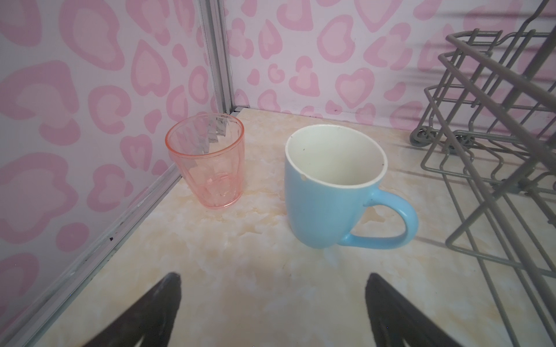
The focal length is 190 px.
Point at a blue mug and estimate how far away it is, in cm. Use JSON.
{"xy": [328, 210], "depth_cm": 15.3}
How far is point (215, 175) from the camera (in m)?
0.20
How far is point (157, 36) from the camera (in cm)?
30.6
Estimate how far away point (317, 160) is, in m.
0.21
